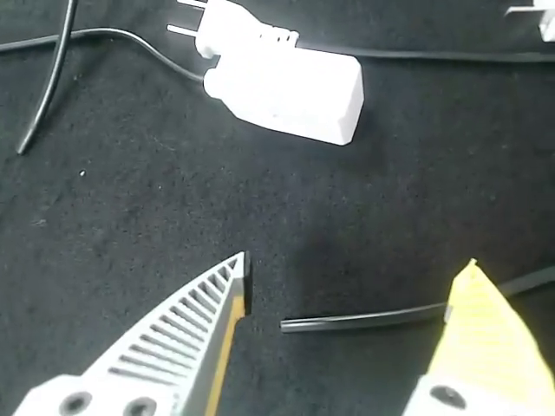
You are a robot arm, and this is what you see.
Next, the distance between the spot at pixel x=155, y=120 and the spot at pixel x=413, y=201. Measure in metres. -> 0.133
Next, the distance between the spot at pixel x=390, y=129 and the spot at pixel x=413, y=187. Measure in metres. -> 0.027
Next, the distance between the spot at pixel x=483, y=103 and the spot at pixel x=405, y=293. Measure in metres. -> 0.083
For my depth test, please say which of the spot at pixel x=413, y=187 and the spot at pixel x=155, y=120 is the farther object. -> spot at pixel x=155, y=120
